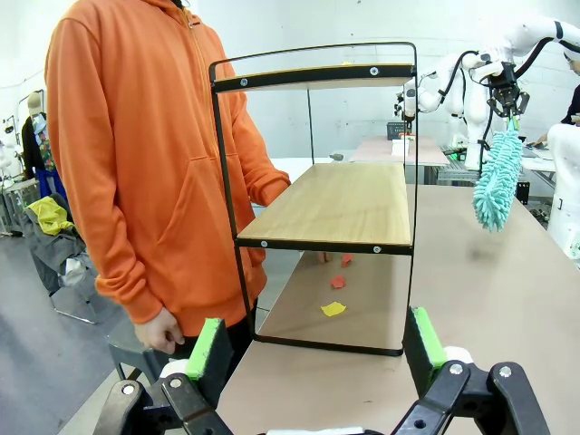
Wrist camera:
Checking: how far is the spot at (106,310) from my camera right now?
Roughly 190.7 cm from the viewpoint.
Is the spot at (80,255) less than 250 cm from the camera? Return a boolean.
True
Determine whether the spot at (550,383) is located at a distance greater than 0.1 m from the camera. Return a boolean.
True
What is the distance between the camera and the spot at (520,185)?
Looks like 168.8 cm.
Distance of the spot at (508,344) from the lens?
37.1 cm.
